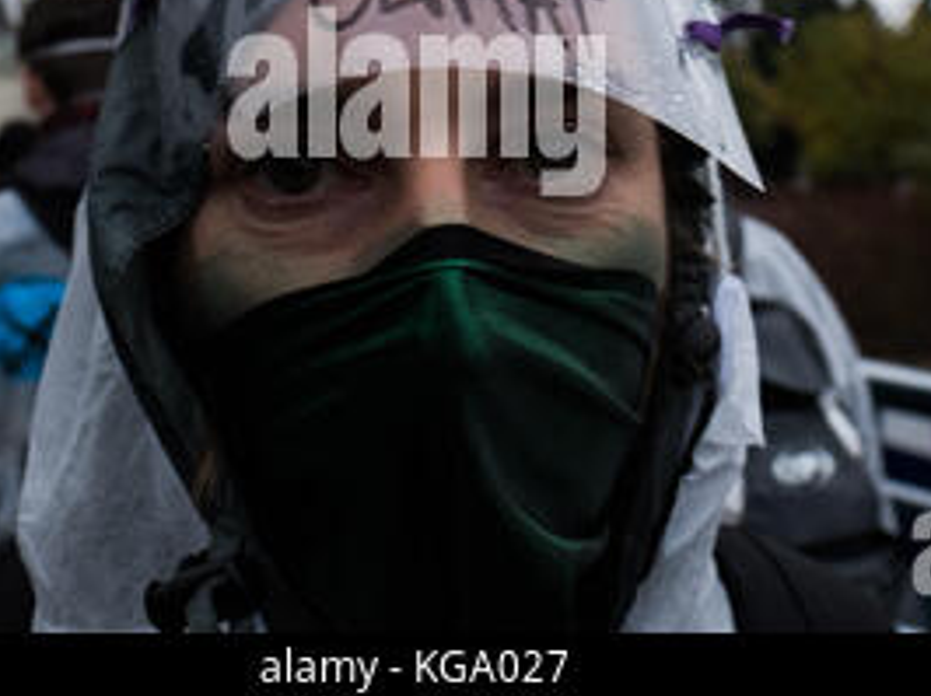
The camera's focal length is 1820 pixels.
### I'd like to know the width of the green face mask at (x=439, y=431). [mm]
135

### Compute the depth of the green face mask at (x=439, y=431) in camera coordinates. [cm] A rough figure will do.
57

